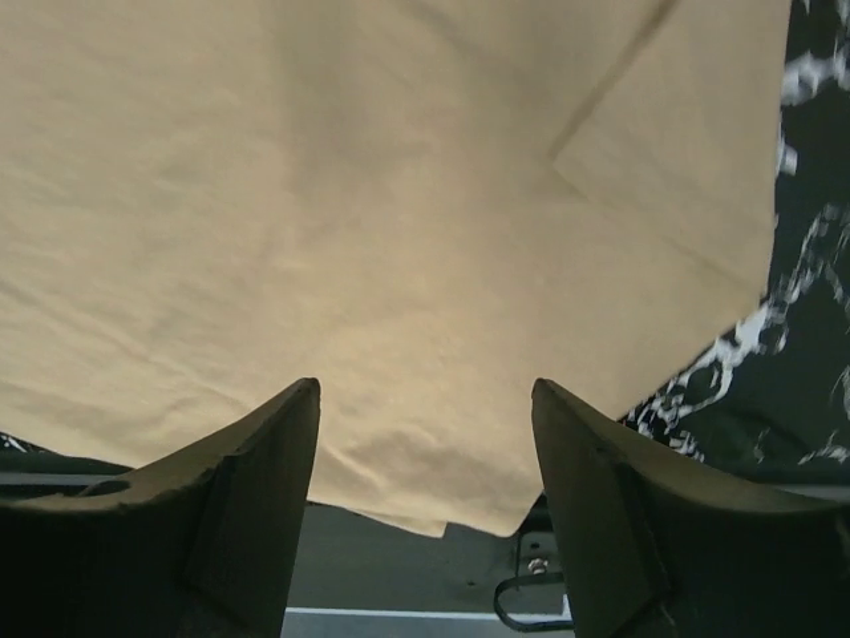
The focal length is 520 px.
Input: What's the fingertip-to-target distance if the target is the tan t-shirt at (372,213)?
Output: Around 11.9 centimetres to the tan t-shirt at (372,213).
